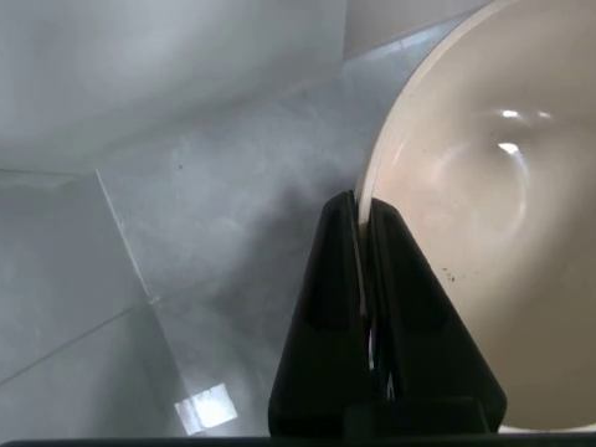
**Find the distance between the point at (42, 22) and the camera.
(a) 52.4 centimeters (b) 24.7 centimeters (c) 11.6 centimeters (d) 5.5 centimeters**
b

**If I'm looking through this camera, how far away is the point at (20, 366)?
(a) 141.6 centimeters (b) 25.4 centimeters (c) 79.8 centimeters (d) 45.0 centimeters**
d

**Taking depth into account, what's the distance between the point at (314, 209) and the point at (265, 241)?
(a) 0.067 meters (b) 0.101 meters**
b

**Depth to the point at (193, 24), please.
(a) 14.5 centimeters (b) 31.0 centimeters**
b

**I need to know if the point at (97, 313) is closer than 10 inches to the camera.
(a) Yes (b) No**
b

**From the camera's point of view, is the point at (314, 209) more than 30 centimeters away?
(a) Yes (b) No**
a

